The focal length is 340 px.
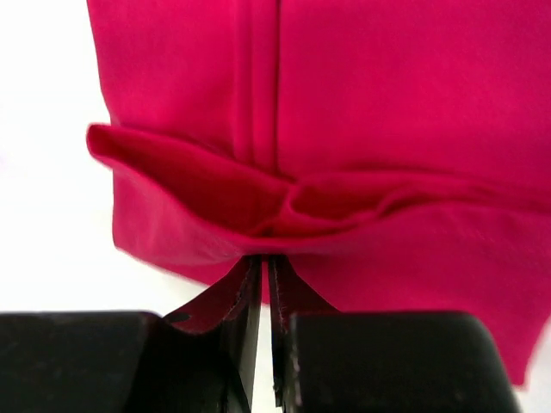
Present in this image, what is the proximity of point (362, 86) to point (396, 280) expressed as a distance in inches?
3.18

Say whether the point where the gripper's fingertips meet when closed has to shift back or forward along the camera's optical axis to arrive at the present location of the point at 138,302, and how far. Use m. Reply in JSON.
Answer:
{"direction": "forward", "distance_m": 0.088}

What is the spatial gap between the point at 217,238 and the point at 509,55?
125mm

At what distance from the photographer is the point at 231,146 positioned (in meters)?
0.150

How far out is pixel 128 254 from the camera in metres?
0.200

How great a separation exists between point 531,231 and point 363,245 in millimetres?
59

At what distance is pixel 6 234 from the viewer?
267mm

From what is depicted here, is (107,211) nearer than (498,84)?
No

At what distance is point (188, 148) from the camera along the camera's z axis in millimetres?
154

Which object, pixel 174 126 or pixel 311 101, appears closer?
pixel 311 101

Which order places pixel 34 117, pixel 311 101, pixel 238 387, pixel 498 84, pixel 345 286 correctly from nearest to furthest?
pixel 238 387
pixel 498 84
pixel 311 101
pixel 345 286
pixel 34 117

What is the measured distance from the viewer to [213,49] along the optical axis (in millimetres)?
137

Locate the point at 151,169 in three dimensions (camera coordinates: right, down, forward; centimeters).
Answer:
(-6.0, -1.9, 16.3)

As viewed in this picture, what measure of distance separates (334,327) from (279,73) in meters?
0.116

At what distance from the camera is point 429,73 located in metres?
0.116

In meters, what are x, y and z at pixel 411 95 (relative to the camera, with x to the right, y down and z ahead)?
(0.048, -0.041, 0.120)

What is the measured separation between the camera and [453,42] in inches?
4.32

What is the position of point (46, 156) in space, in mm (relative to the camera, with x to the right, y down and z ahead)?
(-146, -33, 212)

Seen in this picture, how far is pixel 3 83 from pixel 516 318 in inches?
11.53

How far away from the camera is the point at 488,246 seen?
0.420 feet

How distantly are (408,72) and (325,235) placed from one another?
0.223 ft

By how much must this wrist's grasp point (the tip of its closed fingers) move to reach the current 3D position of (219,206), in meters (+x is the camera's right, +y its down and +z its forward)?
(-0.022, -0.021, 0.008)

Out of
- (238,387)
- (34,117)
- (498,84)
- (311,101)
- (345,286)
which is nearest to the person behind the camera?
(238,387)

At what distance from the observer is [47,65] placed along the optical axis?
18.2 cm

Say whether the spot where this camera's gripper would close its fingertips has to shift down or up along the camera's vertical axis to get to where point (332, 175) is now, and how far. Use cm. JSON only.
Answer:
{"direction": "up", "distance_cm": 3.3}

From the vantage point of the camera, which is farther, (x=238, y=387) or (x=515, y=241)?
(x=515, y=241)

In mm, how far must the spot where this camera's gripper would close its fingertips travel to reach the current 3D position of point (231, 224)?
22
